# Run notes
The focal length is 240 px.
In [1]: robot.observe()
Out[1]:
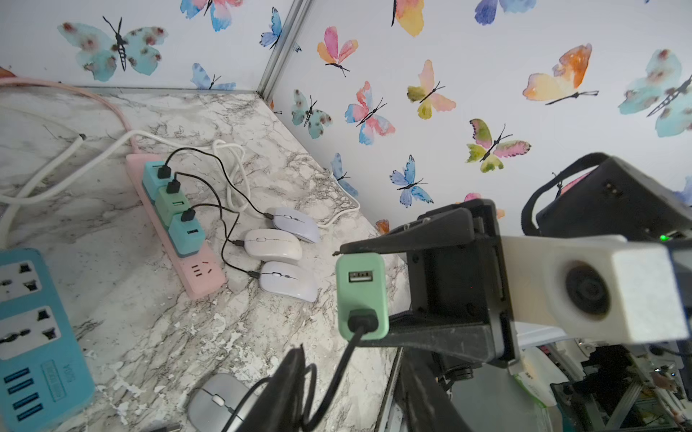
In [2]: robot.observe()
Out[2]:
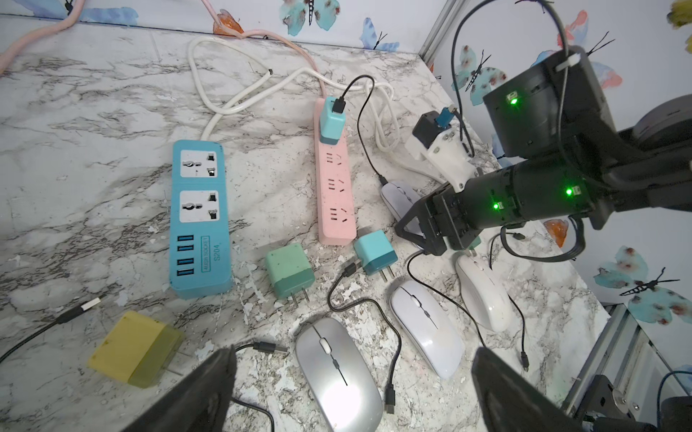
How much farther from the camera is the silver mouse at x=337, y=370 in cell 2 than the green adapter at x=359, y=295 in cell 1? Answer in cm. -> 11.7 cm.
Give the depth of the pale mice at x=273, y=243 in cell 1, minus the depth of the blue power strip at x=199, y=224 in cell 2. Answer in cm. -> 20.2 cm.
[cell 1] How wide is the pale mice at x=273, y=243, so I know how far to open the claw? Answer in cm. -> 5.6 cm.
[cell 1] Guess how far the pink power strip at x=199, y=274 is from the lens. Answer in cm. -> 33.4 cm.
